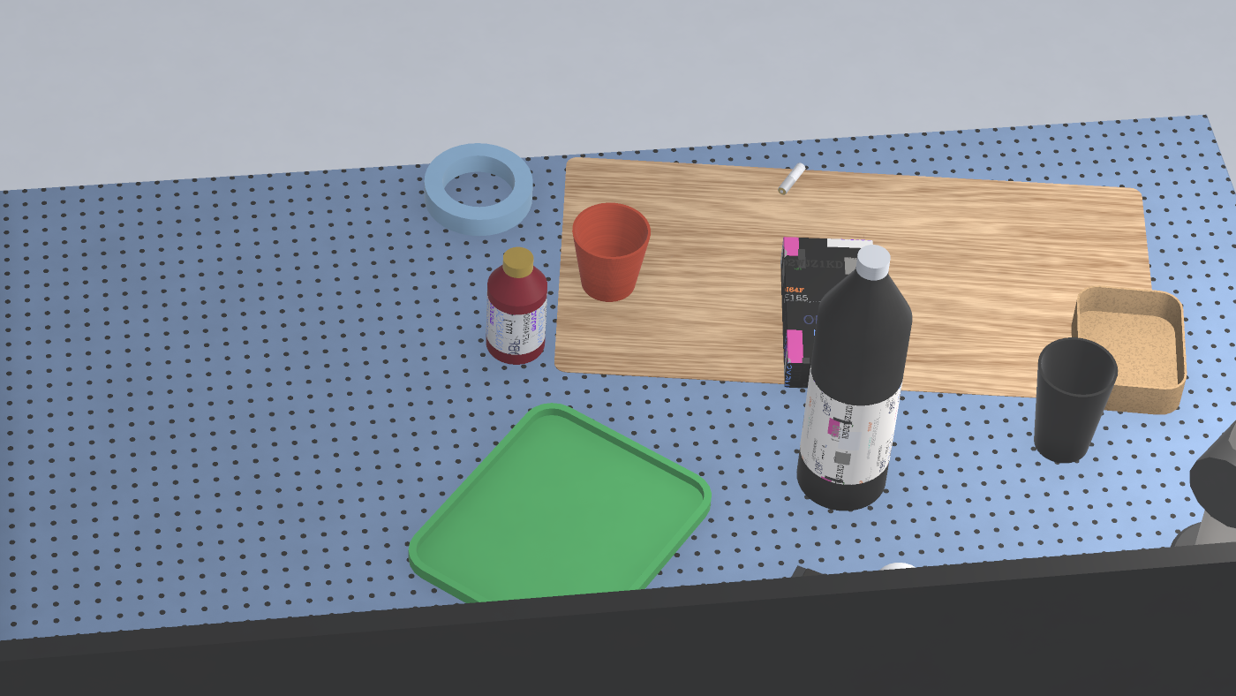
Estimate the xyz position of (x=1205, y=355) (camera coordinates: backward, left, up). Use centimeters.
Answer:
(-336.5, -59.9, -0.8)

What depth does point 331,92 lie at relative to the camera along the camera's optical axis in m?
4.749

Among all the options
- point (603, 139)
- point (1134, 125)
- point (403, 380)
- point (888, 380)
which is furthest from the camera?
point (603, 139)

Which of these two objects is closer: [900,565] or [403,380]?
[900,565]

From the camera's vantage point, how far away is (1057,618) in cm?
268.9

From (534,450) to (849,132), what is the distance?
5.311ft

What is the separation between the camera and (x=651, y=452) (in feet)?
10.583

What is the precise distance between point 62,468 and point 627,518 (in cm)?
54.9

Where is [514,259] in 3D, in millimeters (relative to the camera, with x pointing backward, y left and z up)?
(-3240, 102, 87)

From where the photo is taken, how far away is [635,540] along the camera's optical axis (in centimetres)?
316.4

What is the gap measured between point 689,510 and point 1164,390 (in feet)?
1.629

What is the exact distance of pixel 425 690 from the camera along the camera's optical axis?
2643mm

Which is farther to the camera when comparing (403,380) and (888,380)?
(403,380)

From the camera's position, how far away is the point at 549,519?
3176 mm

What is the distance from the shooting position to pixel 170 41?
480.5cm

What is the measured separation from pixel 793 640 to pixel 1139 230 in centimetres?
98.2

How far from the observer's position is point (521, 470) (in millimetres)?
3216
